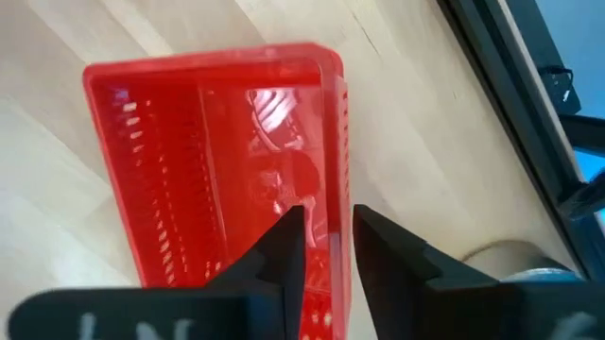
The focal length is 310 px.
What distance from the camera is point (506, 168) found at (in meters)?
0.218

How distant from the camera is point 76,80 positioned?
0.186 meters

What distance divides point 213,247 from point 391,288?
0.508 ft

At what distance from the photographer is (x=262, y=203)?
200mm

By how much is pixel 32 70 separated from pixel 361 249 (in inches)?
8.61

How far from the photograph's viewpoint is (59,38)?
0.587 ft

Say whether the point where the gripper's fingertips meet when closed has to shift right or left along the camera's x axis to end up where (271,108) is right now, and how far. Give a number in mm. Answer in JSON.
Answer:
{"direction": "left", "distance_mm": 29}

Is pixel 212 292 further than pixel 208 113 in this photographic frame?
No

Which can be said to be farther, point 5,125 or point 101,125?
point 5,125

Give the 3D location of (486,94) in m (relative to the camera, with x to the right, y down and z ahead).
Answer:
(0.123, -0.049, 0.204)

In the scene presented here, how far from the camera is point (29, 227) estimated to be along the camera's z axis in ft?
0.697

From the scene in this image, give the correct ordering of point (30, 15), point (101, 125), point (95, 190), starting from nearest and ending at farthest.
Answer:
point (101, 125) → point (30, 15) → point (95, 190)

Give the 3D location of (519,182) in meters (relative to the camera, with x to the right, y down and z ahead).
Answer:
(0.159, 0.010, 0.223)

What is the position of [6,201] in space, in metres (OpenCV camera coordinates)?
(-0.201, 0.022, 0.206)

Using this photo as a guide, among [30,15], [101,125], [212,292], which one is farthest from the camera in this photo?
[30,15]

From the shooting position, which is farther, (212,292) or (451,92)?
(451,92)

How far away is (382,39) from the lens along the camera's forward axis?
19.0 centimetres

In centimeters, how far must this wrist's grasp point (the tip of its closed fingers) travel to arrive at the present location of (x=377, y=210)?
12.5

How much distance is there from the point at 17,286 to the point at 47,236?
0.051m

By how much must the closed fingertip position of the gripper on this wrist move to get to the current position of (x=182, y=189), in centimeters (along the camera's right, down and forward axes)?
(-8.0, -0.6, 6.9)

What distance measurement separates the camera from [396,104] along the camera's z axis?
0.664 feet

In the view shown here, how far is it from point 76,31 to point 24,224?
0.138 meters

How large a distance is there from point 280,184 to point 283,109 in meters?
0.047

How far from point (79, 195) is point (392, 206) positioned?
21.9cm

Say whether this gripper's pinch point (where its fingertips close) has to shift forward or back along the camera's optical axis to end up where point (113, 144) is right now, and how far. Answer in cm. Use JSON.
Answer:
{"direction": "forward", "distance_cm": 3.0}

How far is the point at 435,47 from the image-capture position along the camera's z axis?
193 mm

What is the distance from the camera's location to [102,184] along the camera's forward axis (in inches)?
8.14
